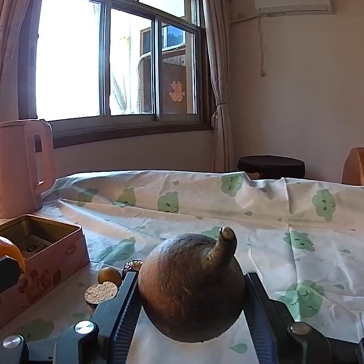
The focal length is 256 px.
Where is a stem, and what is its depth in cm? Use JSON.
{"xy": [193, 291], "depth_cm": 9.1}
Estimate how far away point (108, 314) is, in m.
0.085
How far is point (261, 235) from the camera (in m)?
0.378
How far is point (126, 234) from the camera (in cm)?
37.9
